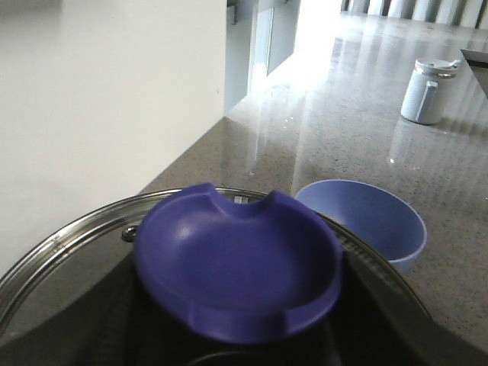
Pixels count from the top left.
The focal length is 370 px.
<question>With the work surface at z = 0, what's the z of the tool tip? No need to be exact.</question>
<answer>Approximately 0.24 m</answer>
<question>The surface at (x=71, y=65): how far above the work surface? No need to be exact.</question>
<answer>Approximately 0.21 m</answer>
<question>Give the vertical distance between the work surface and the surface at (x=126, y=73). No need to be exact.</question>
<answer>Approximately 0.18 m</answer>
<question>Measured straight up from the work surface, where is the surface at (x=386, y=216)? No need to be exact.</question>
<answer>Approximately 0.04 m</answer>
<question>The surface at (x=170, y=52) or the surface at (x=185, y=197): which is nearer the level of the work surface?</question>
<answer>The surface at (x=170, y=52)</answer>
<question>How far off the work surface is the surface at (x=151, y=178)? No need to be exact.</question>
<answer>Approximately 0.00 m</answer>
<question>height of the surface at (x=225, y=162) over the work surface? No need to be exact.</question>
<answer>Approximately 0.00 m</answer>
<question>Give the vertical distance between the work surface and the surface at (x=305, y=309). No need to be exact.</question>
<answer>Approximately 0.25 m</answer>
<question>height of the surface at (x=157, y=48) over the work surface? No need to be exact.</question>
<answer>Approximately 0.19 m</answer>
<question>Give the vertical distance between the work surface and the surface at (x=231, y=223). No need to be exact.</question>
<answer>Approximately 0.25 m</answer>
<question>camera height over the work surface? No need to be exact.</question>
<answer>Approximately 0.33 m</answer>
